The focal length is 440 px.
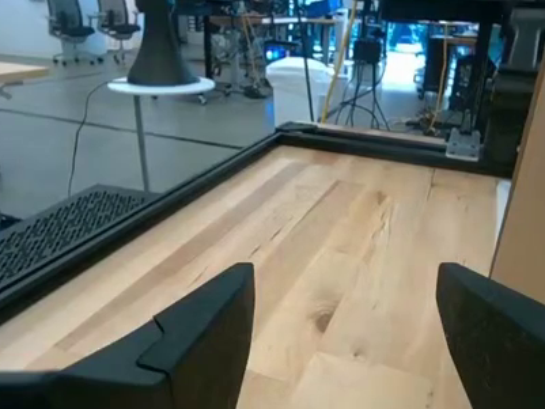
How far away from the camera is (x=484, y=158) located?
2.139ft

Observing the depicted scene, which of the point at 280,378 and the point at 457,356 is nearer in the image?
the point at 457,356

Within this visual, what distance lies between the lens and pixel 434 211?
0.541 metres

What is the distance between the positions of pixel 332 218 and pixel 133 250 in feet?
0.726

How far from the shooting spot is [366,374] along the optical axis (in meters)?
0.295

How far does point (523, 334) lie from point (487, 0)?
1214 millimetres

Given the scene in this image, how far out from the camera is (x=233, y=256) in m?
0.439

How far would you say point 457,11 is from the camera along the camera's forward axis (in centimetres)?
110.5

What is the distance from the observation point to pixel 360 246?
45.7 cm

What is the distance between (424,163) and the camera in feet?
2.300

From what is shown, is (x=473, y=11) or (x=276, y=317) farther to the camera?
(x=473, y=11)

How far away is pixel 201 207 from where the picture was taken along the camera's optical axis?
0.543m

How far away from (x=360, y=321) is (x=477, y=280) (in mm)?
270

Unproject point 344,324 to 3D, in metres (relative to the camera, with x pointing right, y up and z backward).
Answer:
(0.057, -0.095, -0.344)

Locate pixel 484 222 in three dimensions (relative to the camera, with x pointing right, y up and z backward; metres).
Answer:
(0.257, -0.022, -0.513)

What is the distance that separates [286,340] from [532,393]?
0.274 metres

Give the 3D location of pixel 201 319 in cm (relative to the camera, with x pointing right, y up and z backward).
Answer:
(-1.2, -1.9, -7.5)

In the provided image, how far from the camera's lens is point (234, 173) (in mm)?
654

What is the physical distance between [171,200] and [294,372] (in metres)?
0.299

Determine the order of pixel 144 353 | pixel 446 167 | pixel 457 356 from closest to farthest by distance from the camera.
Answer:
pixel 144 353
pixel 457 356
pixel 446 167

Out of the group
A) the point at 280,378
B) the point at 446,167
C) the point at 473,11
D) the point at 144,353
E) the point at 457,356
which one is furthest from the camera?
the point at 473,11

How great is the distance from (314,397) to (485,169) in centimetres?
51.7
